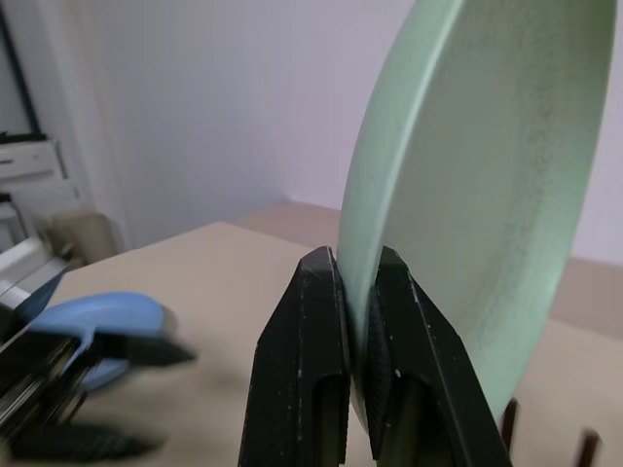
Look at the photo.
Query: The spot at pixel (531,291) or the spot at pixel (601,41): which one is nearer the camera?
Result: The spot at pixel (601,41)
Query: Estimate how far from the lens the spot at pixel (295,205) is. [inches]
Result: 34.4 inches
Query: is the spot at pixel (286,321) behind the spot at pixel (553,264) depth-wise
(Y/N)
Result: N
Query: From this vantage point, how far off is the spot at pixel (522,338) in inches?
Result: 7.1 inches
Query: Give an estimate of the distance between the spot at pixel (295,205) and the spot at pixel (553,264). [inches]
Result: 27.9 inches
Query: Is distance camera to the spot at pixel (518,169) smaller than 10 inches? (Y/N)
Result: Y
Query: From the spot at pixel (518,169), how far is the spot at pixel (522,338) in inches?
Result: 3.1 inches
